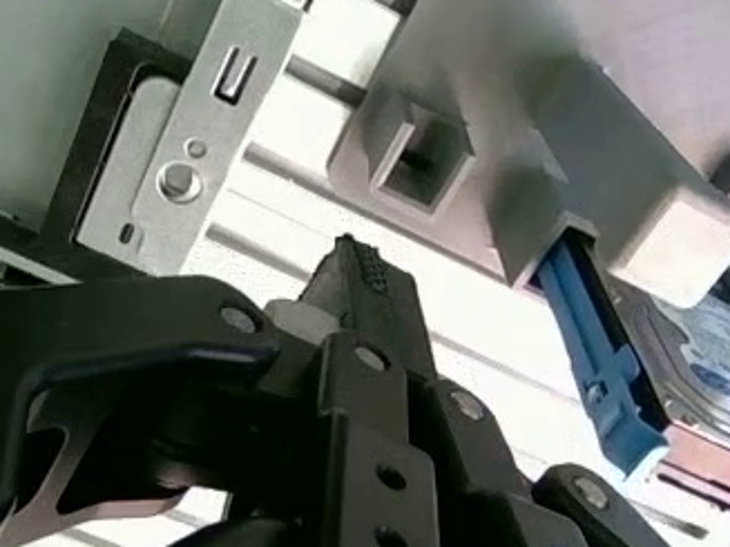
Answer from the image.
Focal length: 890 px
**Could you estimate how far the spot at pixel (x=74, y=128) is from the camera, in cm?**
19.9 centimeters.

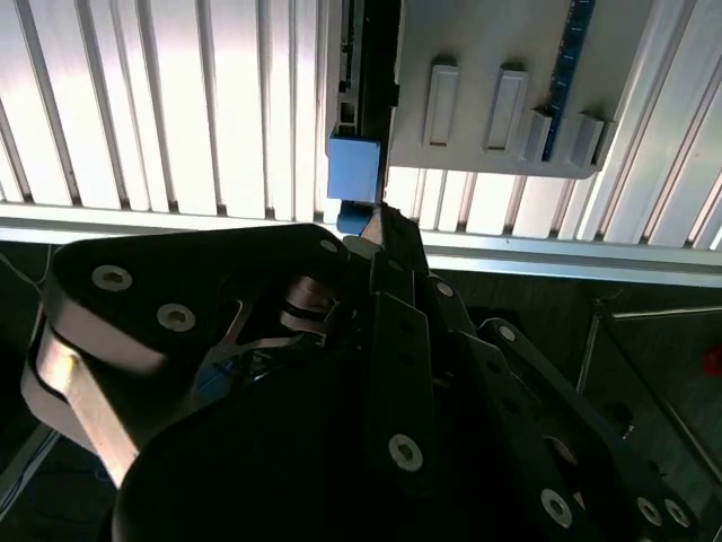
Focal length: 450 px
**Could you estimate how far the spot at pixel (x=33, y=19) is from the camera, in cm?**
29.7 centimeters.

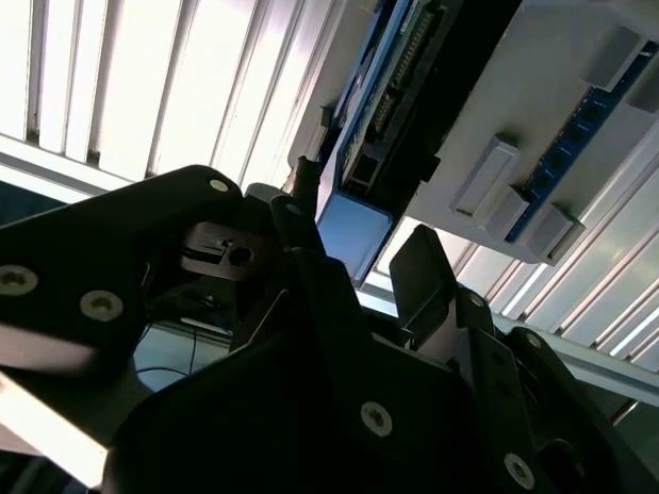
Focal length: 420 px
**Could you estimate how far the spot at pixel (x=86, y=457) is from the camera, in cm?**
6.2 centimeters.

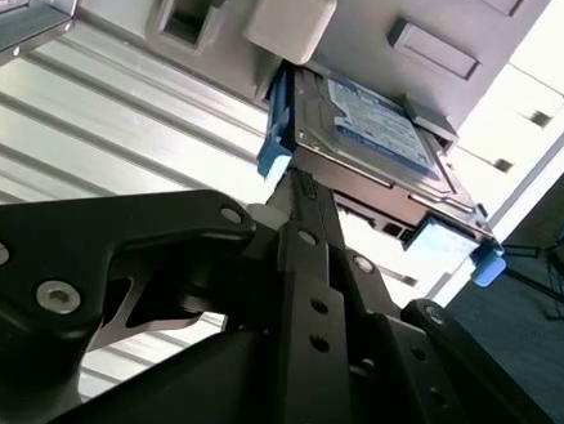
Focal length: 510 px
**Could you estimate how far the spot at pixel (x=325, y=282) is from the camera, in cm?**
10.8 centimeters.

